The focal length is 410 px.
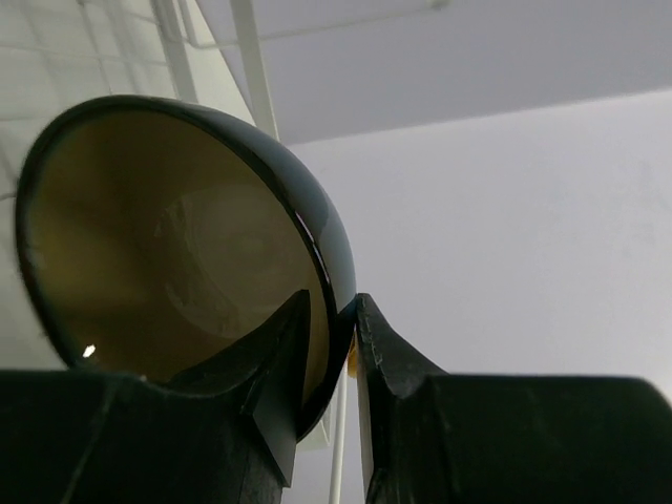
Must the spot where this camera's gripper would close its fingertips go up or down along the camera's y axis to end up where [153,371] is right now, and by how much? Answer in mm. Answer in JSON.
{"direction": "down", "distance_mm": 33}

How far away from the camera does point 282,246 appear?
0.169 metres

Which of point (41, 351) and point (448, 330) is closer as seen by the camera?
point (41, 351)

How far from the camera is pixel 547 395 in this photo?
0.032 meters

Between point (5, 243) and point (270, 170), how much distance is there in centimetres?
15.1

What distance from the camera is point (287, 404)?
109 millimetres

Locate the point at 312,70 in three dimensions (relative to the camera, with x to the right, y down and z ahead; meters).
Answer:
(-0.047, -0.263, 0.604)

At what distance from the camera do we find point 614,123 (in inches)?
27.60

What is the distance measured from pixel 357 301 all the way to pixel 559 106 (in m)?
0.743

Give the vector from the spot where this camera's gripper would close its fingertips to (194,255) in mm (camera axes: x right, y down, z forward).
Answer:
(-60, -16, 31)

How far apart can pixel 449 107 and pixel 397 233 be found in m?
0.237

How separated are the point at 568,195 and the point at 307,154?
44.7 cm

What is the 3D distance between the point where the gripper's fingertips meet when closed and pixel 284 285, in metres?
0.032

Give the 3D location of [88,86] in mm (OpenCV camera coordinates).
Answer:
(-158, -101, 253)

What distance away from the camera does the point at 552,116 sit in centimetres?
72.0

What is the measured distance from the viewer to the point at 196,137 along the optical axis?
0.147 m

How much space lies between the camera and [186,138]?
0.148 meters

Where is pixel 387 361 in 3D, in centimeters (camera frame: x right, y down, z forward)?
(0.9, 2.3, 8.4)

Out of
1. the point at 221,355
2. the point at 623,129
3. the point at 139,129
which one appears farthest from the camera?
the point at 623,129

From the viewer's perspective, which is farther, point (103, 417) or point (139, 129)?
point (139, 129)

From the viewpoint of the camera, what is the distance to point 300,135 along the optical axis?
74.0 centimetres

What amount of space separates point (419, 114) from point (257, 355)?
69.2cm

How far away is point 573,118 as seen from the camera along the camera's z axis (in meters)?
0.713

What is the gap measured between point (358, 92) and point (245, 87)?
6.94 inches

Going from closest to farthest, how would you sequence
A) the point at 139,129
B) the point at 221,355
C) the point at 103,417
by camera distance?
the point at 103,417 → the point at 221,355 → the point at 139,129

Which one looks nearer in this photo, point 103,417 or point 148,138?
point 103,417

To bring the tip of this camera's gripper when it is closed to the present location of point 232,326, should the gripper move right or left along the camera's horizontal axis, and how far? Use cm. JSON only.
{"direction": "left", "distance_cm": 4.5}
